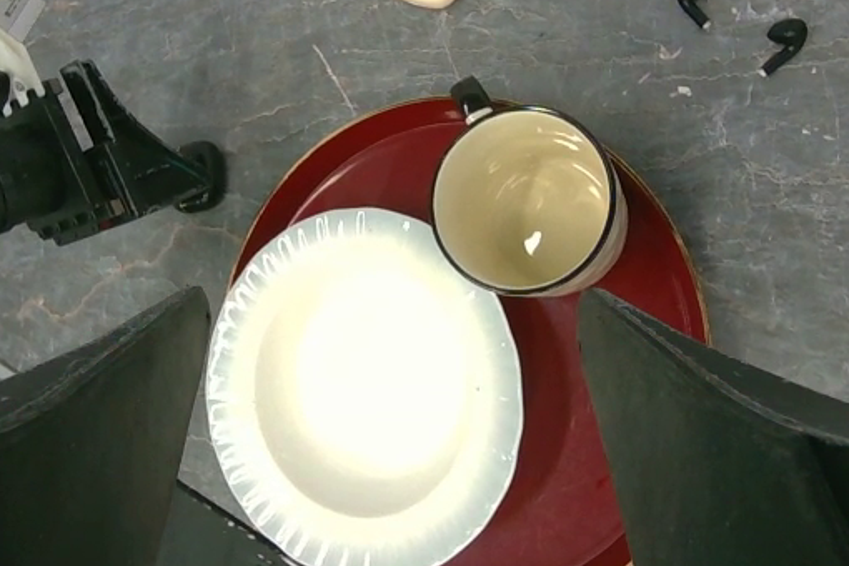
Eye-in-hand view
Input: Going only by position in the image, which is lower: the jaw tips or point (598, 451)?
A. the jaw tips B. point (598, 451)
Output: B.
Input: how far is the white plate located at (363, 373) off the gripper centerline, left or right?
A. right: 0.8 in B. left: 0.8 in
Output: B.
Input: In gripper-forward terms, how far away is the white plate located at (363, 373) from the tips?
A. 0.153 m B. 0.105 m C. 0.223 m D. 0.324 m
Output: B.
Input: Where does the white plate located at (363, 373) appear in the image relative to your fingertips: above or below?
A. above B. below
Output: B.
